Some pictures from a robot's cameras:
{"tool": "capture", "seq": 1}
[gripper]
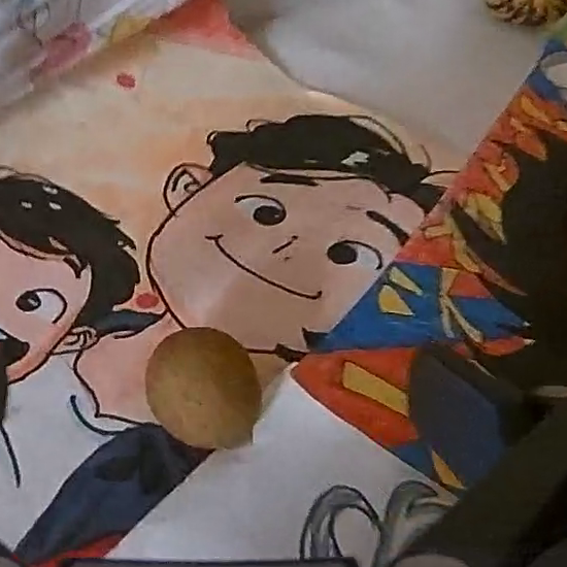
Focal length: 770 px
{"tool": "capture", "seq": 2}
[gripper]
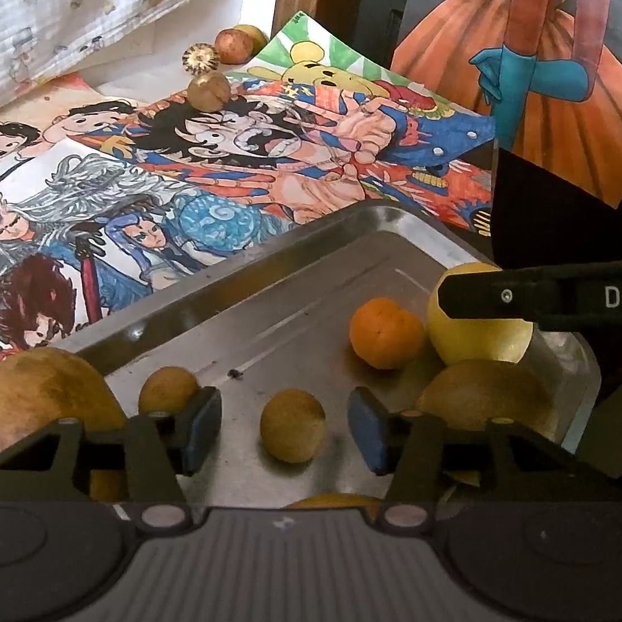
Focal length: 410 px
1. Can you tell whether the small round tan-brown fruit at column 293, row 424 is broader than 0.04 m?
no
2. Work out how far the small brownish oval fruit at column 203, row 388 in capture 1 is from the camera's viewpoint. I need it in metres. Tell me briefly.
Maybe 0.172 m.
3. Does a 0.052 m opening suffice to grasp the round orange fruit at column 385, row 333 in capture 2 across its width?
yes
